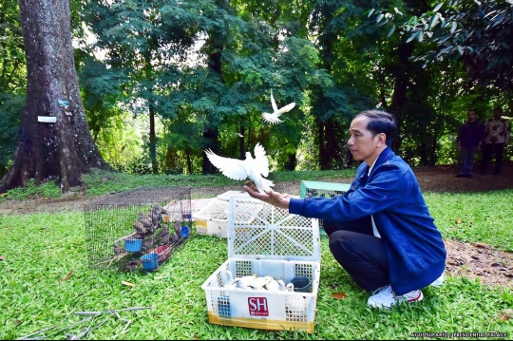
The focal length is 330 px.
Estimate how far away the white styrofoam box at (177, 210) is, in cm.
381.8
